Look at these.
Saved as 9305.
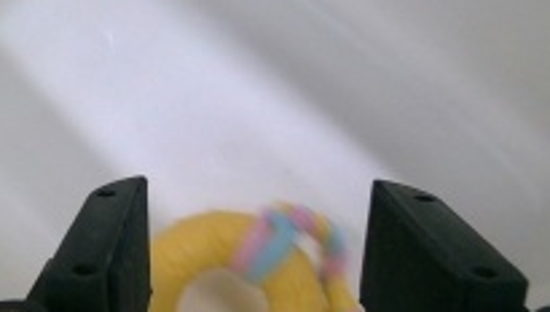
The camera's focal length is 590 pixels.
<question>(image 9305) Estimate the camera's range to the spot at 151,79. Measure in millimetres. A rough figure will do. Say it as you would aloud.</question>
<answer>two hundred fifty-four millimetres</answer>
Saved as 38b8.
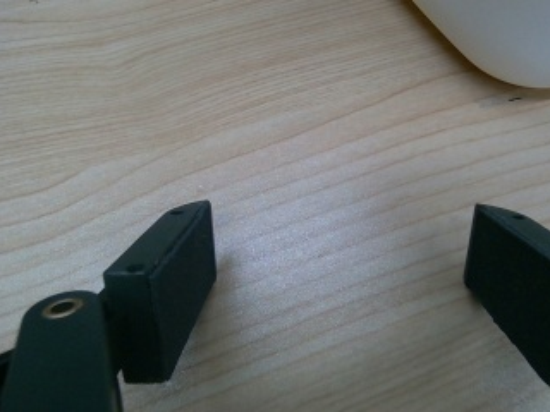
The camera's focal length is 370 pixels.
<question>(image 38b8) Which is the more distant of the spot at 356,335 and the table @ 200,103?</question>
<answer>the table @ 200,103</answer>
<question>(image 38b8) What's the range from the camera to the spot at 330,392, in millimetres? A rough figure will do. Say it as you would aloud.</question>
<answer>ninety-five millimetres</answer>
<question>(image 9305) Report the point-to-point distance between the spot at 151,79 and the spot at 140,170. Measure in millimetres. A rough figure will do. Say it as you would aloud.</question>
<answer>forty-one millimetres</answer>
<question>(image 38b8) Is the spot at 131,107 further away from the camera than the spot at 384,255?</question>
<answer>yes</answer>
